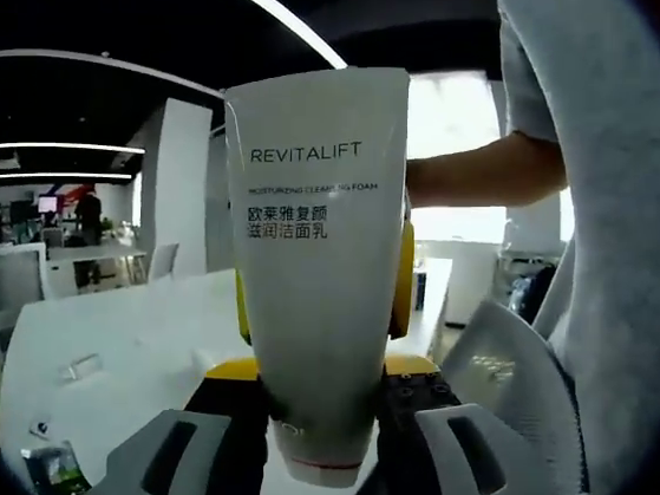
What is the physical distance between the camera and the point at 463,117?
2.110 meters

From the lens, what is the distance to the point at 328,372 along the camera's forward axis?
6.9 cm

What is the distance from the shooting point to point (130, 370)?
341 millimetres

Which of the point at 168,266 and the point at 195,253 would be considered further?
the point at 195,253

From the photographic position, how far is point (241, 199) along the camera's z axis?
0.063 metres

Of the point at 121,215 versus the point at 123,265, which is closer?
the point at 123,265

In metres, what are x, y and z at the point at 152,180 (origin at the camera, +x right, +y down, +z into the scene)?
(-2.103, -0.784, 2.357)

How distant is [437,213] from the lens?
2368 millimetres

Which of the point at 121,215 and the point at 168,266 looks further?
the point at 121,215

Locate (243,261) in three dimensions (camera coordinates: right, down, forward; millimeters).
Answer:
(-24, 4, 66)

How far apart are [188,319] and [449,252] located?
226.8 centimetres

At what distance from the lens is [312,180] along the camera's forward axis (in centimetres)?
6.0

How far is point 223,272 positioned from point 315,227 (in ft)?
4.553

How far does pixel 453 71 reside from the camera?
6.722ft

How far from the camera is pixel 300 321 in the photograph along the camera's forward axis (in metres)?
0.066

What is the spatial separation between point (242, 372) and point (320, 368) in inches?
1.49

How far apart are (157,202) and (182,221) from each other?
41.7 cm

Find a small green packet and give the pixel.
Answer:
[54, 467]
